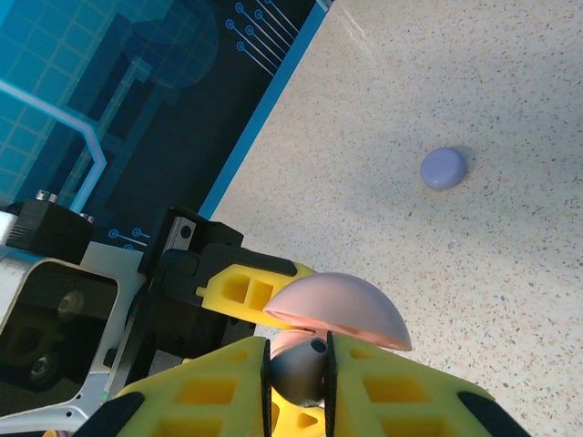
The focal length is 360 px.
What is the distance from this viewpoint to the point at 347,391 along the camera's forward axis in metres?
0.06

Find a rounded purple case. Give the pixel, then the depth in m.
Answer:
(444,168), 0.394 m

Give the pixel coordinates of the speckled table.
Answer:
[510,273]

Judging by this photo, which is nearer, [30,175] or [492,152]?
[492,152]

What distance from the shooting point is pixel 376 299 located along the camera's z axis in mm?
103

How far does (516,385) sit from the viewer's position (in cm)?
29.7

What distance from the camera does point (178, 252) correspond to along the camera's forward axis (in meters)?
0.15

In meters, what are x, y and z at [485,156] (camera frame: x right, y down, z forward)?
(0.211, -0.073, 0.389)

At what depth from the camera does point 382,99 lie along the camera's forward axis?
0.53 m

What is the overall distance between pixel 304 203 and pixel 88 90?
412 mm

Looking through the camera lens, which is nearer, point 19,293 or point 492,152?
point 19,293

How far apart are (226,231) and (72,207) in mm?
585

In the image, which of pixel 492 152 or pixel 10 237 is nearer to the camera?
pixel 10 237

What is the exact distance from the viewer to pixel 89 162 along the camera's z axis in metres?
0.63

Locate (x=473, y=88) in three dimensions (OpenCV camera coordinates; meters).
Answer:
(0.219, -0.162, 0.429)

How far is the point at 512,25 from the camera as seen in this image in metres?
0.43

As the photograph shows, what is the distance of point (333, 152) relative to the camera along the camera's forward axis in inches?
21.70

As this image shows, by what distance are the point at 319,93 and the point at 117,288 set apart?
57.3 cm

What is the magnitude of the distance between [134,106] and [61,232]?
2.011ft
